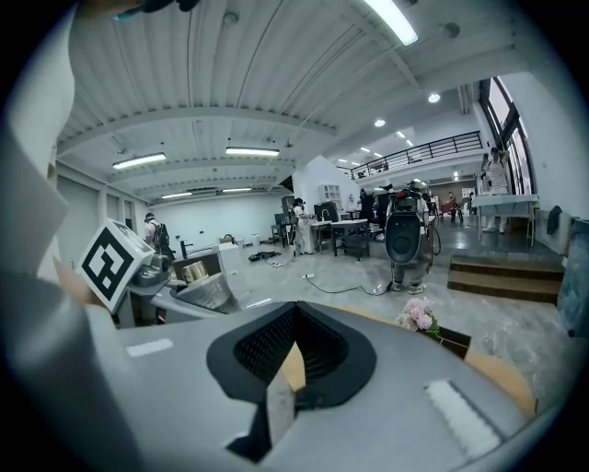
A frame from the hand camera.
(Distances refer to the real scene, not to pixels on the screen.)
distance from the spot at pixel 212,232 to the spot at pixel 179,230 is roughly 1.24 m
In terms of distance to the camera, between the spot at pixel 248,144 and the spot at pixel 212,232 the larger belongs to the spot at pixel 212,232.
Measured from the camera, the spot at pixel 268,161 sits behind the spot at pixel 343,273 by 1.54 m.
